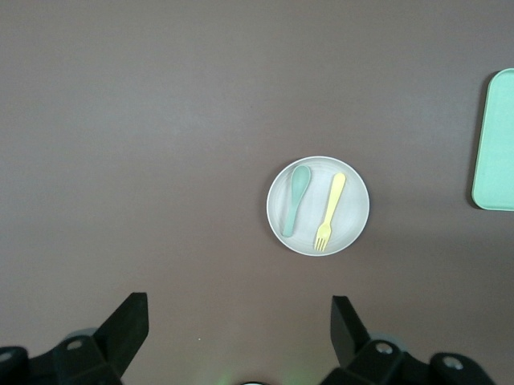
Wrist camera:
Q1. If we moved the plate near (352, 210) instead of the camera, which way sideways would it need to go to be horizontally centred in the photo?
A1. left

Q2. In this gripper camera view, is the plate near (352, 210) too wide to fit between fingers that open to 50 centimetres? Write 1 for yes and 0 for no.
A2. 0

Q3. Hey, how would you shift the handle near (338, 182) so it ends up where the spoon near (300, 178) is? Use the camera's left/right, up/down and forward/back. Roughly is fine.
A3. left by 7 centimetres / up by 1 centimetre / back by 0 centimetres

